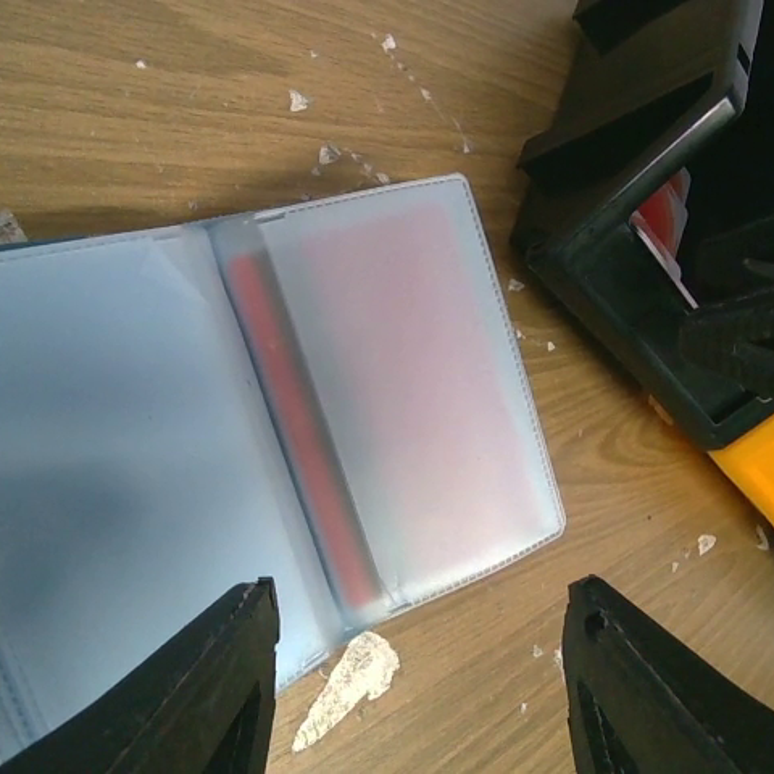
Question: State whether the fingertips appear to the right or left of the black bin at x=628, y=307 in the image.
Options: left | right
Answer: left

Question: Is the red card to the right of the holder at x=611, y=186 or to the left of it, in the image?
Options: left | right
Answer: left

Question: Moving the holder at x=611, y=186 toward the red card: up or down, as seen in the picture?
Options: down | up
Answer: down

